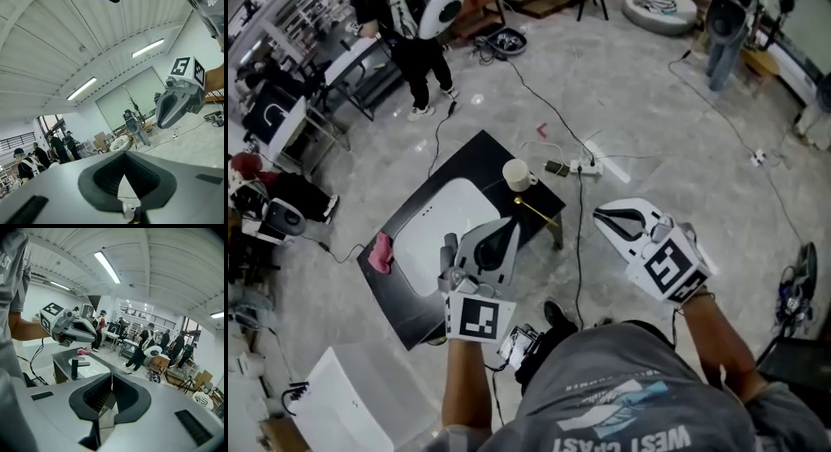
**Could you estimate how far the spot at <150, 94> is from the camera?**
12.0 ft

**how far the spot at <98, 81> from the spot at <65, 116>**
9.9 ft

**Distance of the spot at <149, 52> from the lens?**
9.0 ft

